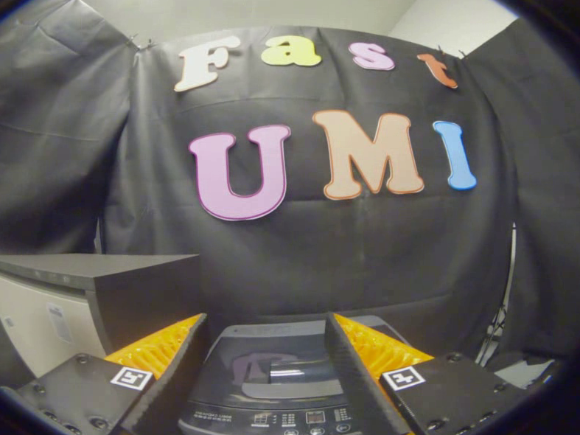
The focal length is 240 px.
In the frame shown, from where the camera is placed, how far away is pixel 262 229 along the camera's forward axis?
2.097ft

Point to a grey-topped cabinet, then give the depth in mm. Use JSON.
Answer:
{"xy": [93, 294], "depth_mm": 163}

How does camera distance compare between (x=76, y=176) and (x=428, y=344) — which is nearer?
(x=76, y=176)

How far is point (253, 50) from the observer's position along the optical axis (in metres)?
0.70

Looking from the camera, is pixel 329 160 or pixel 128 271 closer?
pixel 128 271

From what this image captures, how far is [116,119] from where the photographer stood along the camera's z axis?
1.868 ft

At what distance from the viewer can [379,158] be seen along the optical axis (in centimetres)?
65.6

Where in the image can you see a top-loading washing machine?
(277, 419)

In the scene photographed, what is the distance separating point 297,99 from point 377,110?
26.2cm

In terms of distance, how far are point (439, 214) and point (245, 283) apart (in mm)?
625

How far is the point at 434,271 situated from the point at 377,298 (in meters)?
0.21

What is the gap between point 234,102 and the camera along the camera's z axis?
669 millimetres

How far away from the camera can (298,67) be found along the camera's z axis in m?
0.69

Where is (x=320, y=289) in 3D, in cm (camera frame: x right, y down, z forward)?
(8.7, 22.5, 63.0)

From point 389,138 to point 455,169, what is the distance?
26.9 centimetres

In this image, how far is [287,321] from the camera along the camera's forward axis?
0.62 metres

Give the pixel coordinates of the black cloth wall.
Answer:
[20, 168]

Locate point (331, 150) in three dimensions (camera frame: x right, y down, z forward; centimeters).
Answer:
(11.9, -21.7, 65.6)

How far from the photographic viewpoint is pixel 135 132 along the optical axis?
612mm
